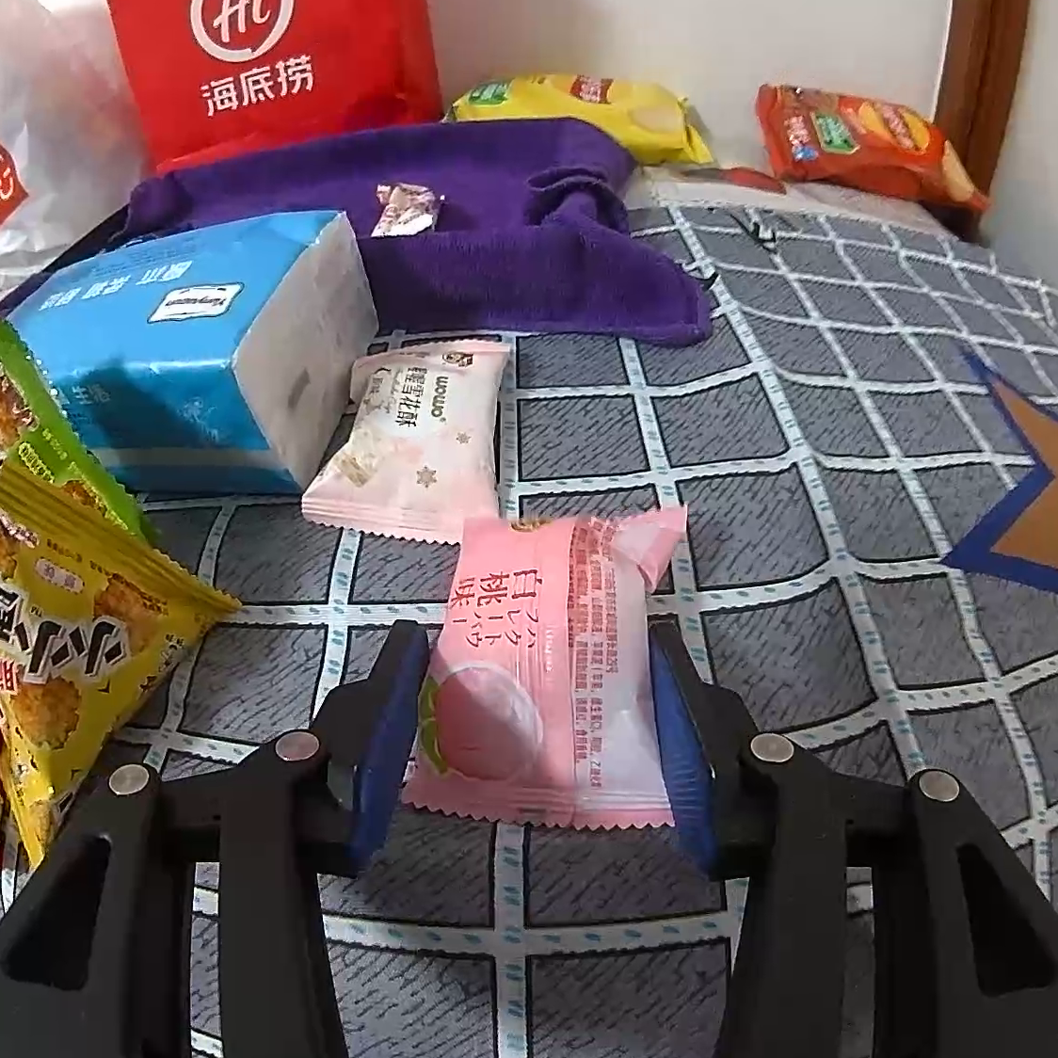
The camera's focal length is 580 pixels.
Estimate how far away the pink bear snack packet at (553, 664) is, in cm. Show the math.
True size ≈ 4.1 cm
Edge pixels: (430, 658), (648, 669)
Apparent size = √((648 - 430)² + (669 - 658)²) = 218 px
Distance = focal length × true size / apparent size = 580 × 4.1 / 218 = 10.9 cm
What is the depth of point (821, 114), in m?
0.333
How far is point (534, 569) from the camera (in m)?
0.115
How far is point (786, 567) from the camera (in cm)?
13.5
